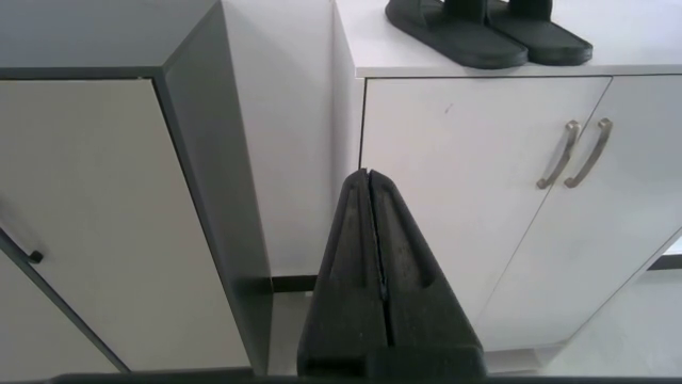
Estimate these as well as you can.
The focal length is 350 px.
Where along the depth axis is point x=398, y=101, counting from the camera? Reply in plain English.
From the viewpoint of this photo, point x=398, y=101 is 327mm away.
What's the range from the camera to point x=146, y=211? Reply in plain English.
From where the picture was taken, point x=146, y=211 is about 391mm away.
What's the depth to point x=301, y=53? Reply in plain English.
Point x=301, y=53 has a depth from the camera of 523mm.
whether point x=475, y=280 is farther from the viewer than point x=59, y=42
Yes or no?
Yes.
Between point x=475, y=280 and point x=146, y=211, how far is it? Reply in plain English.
Point x=146, y=211 and point x=475, y=280 are 482mm apart.
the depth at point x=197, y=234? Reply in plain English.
From where the picture was taken, point x=197, y=234 is about 424mm away.
